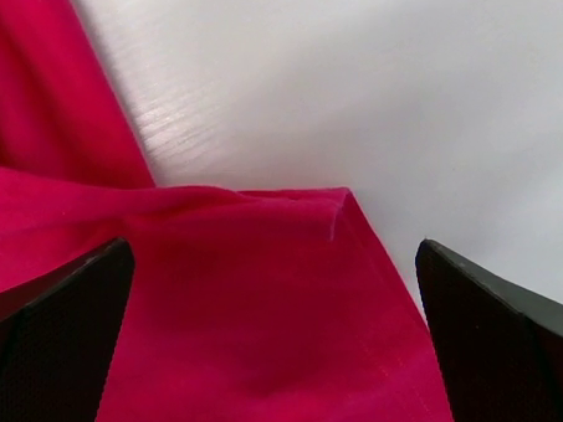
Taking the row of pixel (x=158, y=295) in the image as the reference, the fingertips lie above it.
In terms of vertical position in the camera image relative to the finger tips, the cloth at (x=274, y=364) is further down.
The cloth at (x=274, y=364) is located 5cm from the end effector's fingertips.
